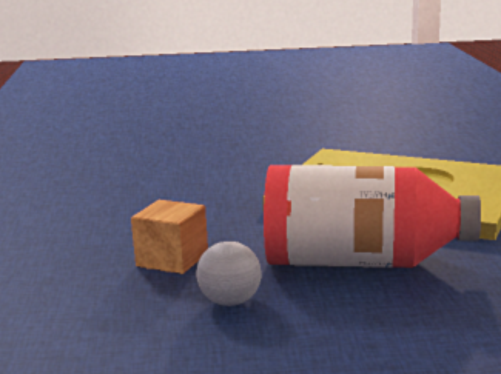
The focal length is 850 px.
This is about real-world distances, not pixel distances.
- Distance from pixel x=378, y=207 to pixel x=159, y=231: 14.7 cm
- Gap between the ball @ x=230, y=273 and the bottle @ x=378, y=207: 1.8 cm
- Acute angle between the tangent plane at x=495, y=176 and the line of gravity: 90°
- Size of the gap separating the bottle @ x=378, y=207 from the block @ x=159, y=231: 4.6 cm
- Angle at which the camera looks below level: 19°
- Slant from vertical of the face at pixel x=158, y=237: 0°
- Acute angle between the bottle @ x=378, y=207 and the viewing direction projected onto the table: 81°
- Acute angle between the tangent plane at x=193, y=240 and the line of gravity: 0°
